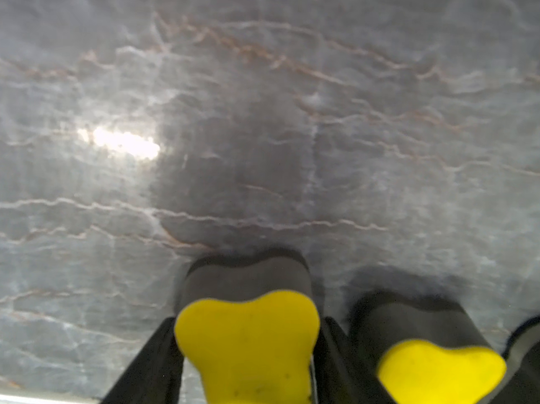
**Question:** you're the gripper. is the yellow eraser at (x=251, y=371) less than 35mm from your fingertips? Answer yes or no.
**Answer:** yes

